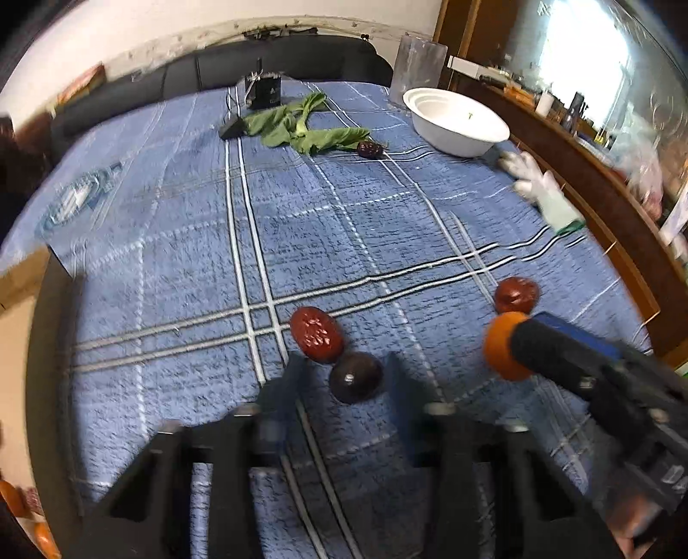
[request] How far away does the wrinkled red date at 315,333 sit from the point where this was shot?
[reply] 12.4 cm
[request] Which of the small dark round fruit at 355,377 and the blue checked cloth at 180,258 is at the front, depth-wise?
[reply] the small dark round fruit
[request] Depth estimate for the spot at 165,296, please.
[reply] 13.8 cm
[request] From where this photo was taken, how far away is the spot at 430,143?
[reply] 29.2 cm
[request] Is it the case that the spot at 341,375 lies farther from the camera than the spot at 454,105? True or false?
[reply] false
